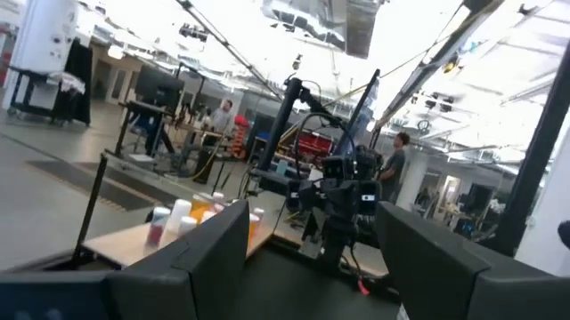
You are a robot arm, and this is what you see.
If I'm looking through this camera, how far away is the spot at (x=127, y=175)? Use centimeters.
Approximately 322.5 cm.
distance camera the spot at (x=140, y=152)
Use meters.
Approximately 4.079 m.
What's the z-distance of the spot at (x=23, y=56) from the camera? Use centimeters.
About 390.5 cm.
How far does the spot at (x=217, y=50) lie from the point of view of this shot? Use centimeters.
Depth: 463.8 cm.
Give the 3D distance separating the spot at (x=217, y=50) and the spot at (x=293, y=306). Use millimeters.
approx 4788 mm
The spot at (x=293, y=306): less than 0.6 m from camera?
yes
